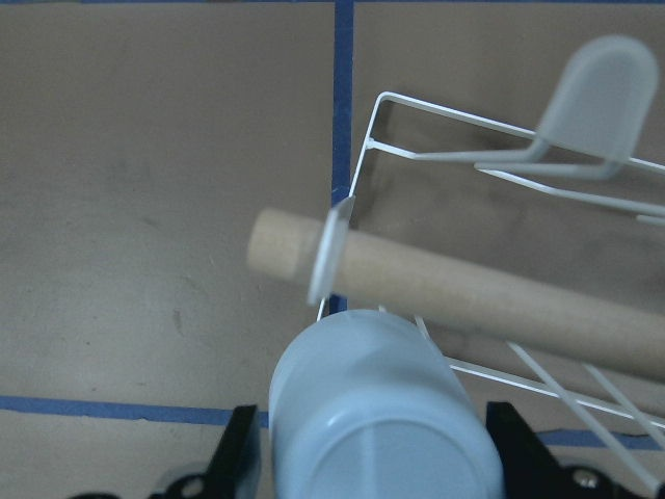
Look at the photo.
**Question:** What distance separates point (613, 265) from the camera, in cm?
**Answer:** 25.9cm

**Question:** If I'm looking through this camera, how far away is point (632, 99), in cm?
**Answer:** 10.2cm

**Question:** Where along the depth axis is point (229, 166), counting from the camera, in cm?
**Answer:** 26.8cm

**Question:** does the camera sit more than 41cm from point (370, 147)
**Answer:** no

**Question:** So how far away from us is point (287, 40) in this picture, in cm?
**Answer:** 25.8cm

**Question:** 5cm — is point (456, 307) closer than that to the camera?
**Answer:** no

